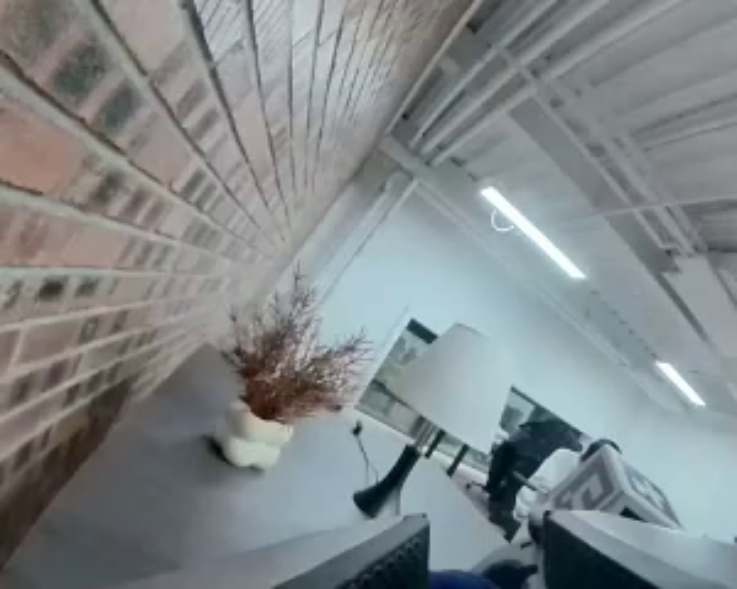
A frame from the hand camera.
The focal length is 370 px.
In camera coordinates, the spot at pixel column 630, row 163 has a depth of 77 in.
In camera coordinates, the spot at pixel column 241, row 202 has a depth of 34 in.
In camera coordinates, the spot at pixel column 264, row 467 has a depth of 22 in.
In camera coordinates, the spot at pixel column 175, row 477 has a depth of 17 in.
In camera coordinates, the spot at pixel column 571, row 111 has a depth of 77 in.
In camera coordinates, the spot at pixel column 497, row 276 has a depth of 159 in.
